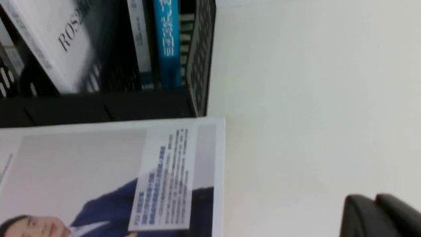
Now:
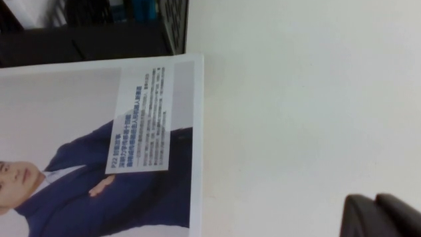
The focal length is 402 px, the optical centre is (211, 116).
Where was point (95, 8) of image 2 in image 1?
[125, 75]
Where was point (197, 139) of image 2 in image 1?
[218, 198]
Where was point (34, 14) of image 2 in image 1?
[70, 80]
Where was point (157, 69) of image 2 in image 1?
[180, 130]
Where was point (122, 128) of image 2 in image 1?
[146, 186]
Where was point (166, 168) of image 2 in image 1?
[187, 227]
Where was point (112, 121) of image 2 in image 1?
[136, 179]
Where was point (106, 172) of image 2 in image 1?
[129, 229]
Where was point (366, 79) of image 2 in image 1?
[381, 144]
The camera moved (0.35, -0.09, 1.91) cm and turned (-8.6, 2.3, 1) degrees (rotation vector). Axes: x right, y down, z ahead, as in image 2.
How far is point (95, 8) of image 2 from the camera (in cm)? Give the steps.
In image 1: (125, 75)
Lens distortion: small
Corrected for the turn = (125, 75) rotated by (8.6, -2.3, -1) degrees = (104, 14)
Shift in x = 104 - 95 = 9 px, too small to triangulate
Depth by eye: about 40.5 cm
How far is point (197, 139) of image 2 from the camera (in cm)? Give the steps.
In image 1: (218, 198)
Lens distortion: small
Corrected for the turn = (218, 198) rotated by (8.6, -2.3, -1) degrees = (203, 137)
Shift in x = 203 - 197 = 6 px, too small to triangulate
Depth by eye: about 32.9 cm
